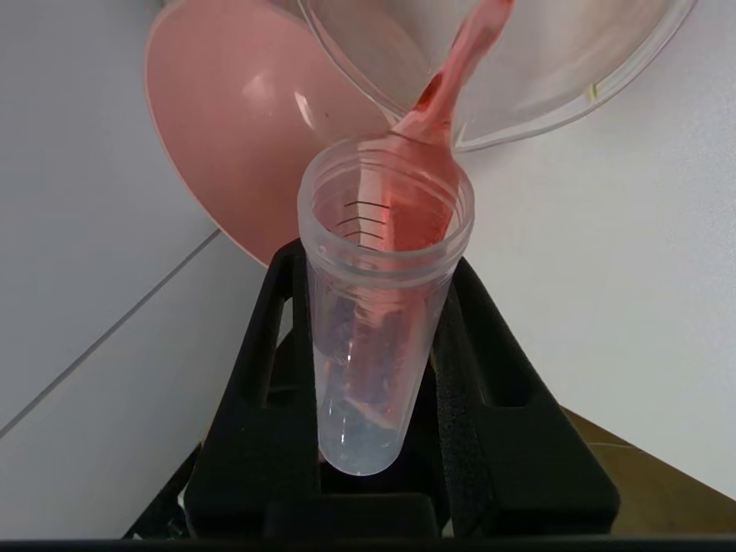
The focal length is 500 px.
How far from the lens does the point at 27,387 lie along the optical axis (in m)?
0.325

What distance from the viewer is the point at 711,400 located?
279 mm

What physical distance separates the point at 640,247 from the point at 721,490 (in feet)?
0.637

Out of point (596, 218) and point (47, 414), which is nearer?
point (596, 218)

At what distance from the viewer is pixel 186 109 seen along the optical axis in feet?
0.799

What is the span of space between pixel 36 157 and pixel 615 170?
11.42 inches

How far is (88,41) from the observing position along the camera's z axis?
0.825ft

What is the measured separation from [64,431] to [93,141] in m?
0.245

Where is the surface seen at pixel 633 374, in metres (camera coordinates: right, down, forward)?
(0.152, 0.057, 0.297)

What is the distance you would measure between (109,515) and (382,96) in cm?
57.5

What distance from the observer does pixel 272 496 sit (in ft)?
0.214

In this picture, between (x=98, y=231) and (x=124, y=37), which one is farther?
(x=98, y=231)

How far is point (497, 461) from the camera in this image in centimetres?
7.1

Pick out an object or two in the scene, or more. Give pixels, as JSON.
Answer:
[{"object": "beaker", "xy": [623, 84]}]

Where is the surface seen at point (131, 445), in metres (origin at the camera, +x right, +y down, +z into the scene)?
(-0.247, 0.176, 0.496)

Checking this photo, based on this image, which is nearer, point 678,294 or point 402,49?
point 402,49

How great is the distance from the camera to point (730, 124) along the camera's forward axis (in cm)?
18.5

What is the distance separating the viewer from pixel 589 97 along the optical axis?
0.096 metres
